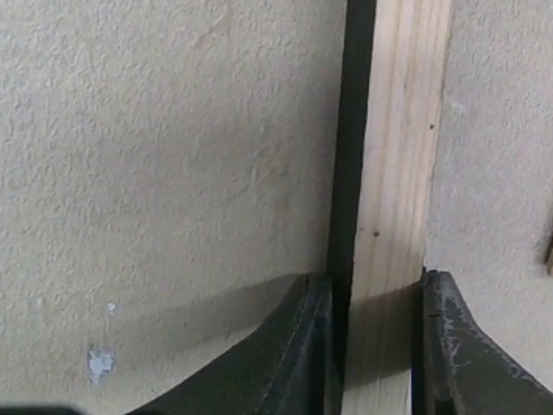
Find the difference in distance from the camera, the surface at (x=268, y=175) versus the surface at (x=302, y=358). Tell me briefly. Close to 44 millimetres.
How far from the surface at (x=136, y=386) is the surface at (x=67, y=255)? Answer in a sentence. My estimate is 33 millimetres.
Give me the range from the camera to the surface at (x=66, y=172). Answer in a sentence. It's 134 millimetres away.
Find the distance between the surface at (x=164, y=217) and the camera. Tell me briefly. 141 millimetres from the camera.
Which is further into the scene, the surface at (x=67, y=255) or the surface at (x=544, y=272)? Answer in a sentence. It's the surface at (x=544, y=272).
